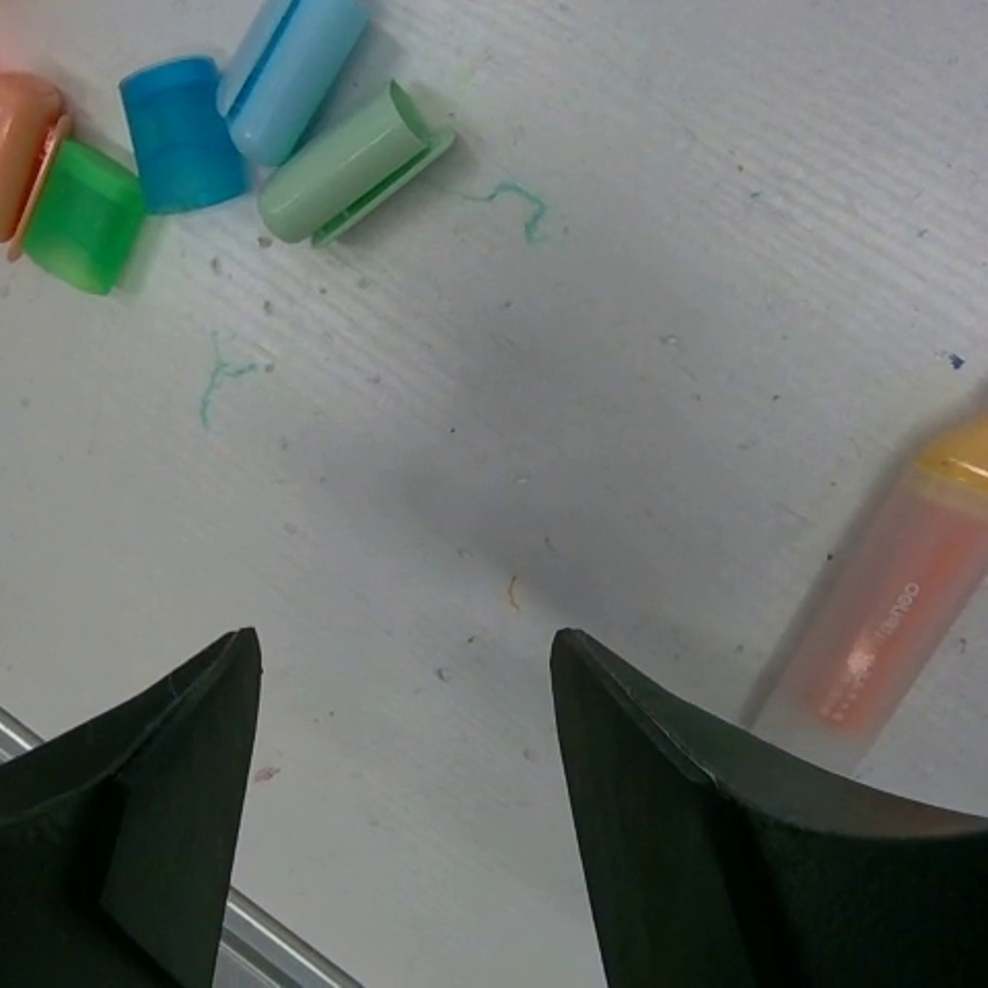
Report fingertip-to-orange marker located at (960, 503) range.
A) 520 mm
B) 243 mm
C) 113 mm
C
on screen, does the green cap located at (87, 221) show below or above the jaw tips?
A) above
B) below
A
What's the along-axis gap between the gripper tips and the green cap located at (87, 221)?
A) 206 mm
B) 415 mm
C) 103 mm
C
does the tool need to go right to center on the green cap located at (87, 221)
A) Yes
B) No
B
